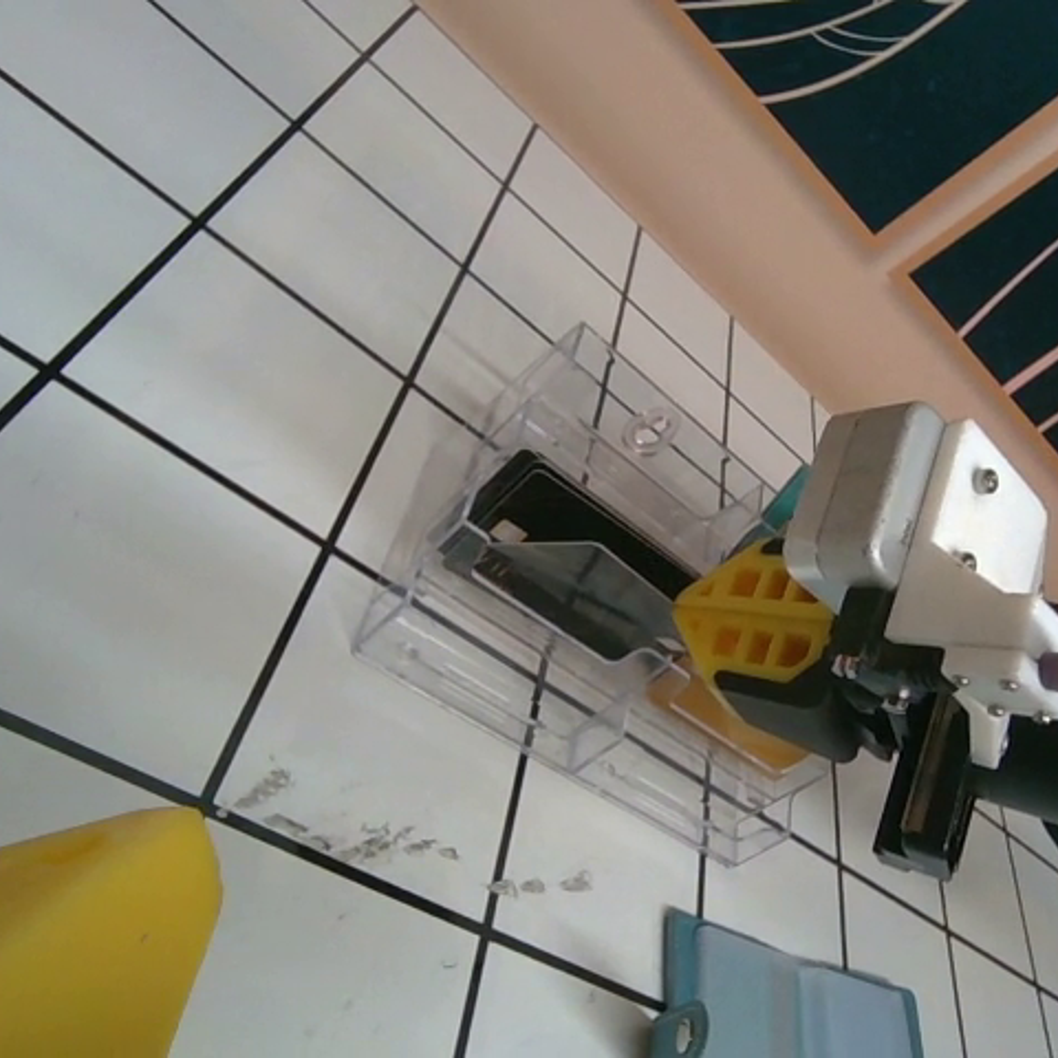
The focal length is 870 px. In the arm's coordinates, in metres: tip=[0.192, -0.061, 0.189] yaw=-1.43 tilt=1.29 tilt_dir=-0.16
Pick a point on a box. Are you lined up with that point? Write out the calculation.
Box: at (463, 640)
Where the gripper would land, going straight down: below the image
Offset right in the image ≈ 0.086 m
Offset up in the image ≈ 0.148 m
Image right, in the arm's axes = (cos(yaw), sin(yaw)) = (cos(-1.43), sin(-1.43)) = (0.140, -0.990)
Image up, in the arm's axes = (-sin(yaw), cos(yaw)) = (0.990, 0.140)
Move = offset right × image right + offset up × image up = 0.086 × (0.140, -0.990) + 0.148 × (0.990, 0.140) = (0.159, -0.064) m
Goal = tip + move = (0.192, -0.061) + (0.159, -0.064) = (0.351, -0.125) m
Distance to move = √(0.159² + (-0.064)²) = 0.171 m
Lined up (within 0.02 m)? 0.171 ≥ 0.02, so no
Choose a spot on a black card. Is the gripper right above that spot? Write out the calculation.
Black card: at (560, 563)
Where the gripper would land, going straight down: below the image
Offset right in the image ≈ 0.087 m
Offset up in the image ≈ 0.157 m
Image right, in the arm's axes = (cos(yaw), sin(yaw)) = (cos(-1.43), sin(-1.43)) = (0.140, -0.990)
Image up, in the arm's axes = (-sin(yaw), cos(yaw)) = (0.990, 0.140)
Move = offset right × image right + offset up × image up = 0.087 × (0.140, -0.990) + 0.157 × (0.990, 0.140) = (0.168, -0.064) m
Goal = tip + move = (0.192, -0.061) + (0.168, -0.064) = (0.360, -0.125) m
Distance to move = √(0.168² + (-0.064)²) = 0.180 m
Lined up (within 0.02 m)? 0.180 ≥ 0.02, so no
